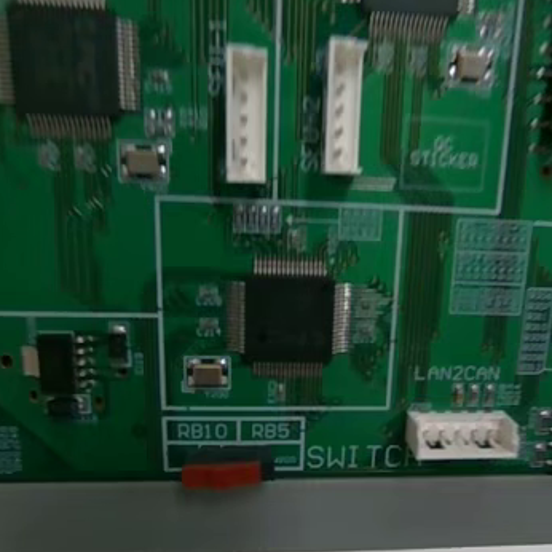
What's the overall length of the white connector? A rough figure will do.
about 14 millimeters

